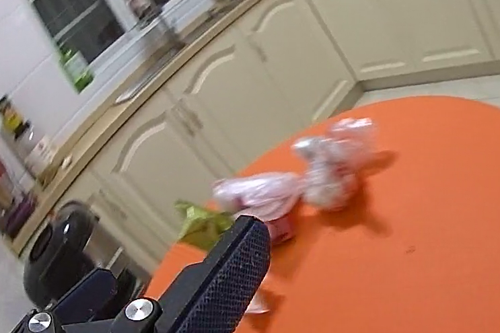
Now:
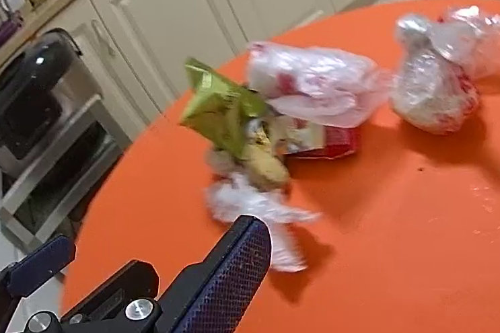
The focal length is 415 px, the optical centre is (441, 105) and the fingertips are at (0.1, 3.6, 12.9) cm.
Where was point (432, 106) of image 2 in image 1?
[325, 193]
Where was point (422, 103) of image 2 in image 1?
[319, 193]
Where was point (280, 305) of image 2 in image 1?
out of view
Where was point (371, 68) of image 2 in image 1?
[291, 178]
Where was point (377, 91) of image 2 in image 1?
[294, 193]
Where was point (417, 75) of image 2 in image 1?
[311, 176]
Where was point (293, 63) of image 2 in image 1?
[240, 188]
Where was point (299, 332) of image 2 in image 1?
out of view
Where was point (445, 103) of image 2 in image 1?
[332, 189]
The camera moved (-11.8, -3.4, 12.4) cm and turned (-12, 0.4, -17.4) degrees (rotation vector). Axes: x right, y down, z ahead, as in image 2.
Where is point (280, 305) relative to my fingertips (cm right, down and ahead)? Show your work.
Same point in image 1: out of view, so can't triangulate
Estimated depth: about 21.2 cm
Right of the camera: about -9.5 cm
Down from the camera: about 11.8 cm
From the fingertips = (right, down, depth) - fingertips = (-9.5, 11.8, 21.2) - (0.1, 3.6, 12.9) = (-9.6, 8.2, 8.3) cm
Would closing now pinch that exact spot? no
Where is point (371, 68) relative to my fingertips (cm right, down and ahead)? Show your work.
Same point in image 1: (291, 178)
Lens distortion: too large to triangulate
Estimated depth: about 28.9 cm
Right of the camera = (x - centre x) * depth / focal length = (371 - 441) * 28.9 / 415 = -4.9 cm
Down from the camera = (y - centre y) * depth / focal length = (68 - 105) * 28.9 / 415 = -2.6 cm
From the fingertips = (right, down, depth) - fingertips = (-4.9, -2.6, 28.9) - (0.1, 3.6, 12.9) = (-5.0, -6.2, 16.0) cm
Would closing now pinch that exact spot? no
